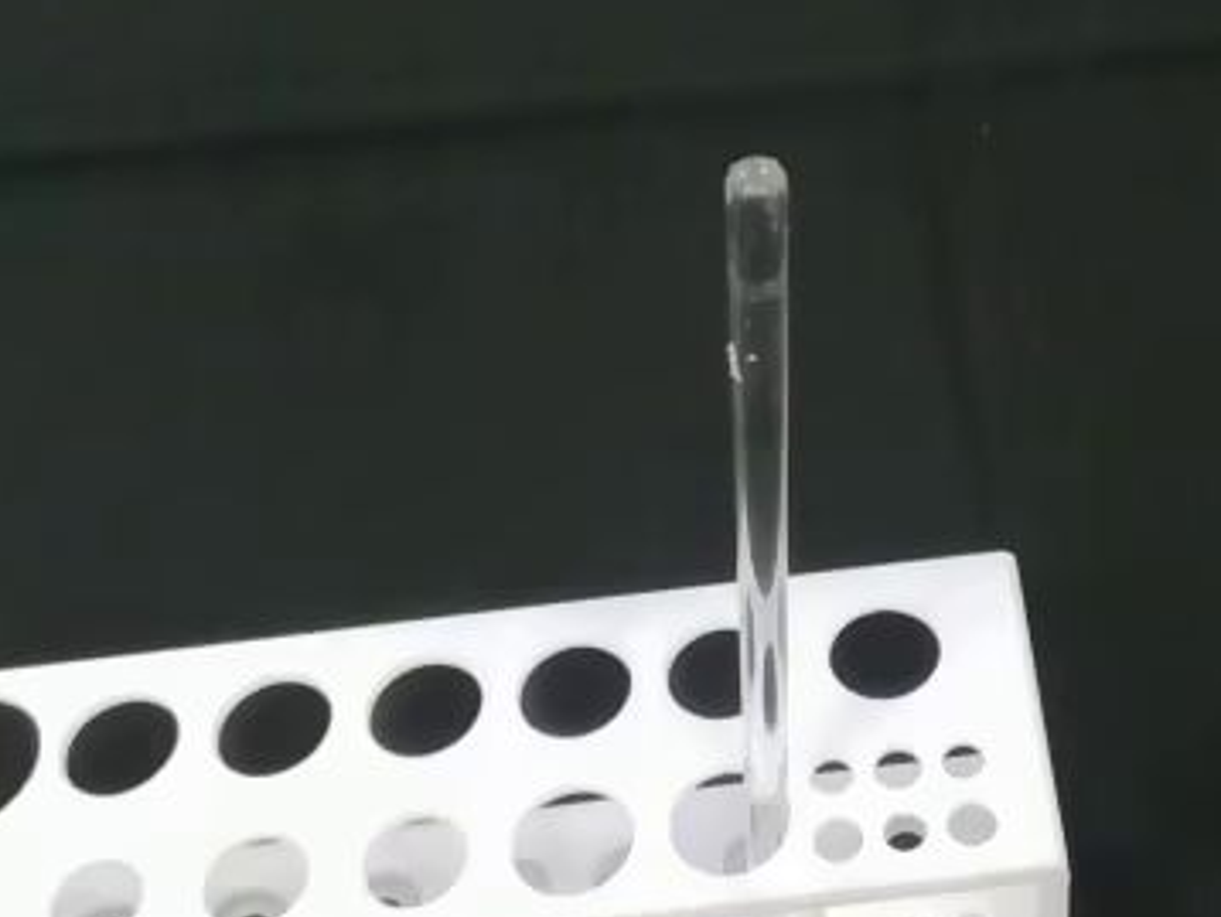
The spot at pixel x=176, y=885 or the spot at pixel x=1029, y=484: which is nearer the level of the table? It's the spot at pixel x=1029, y=484.
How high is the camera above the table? It's 42.9 cm up.
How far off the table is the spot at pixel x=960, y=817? Its height is 8.9 cm.
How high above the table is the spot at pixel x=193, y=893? It's 8.8 cm up.
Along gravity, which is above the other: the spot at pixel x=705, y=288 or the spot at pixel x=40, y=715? The spot at pixel x=40, y=715 is higher.
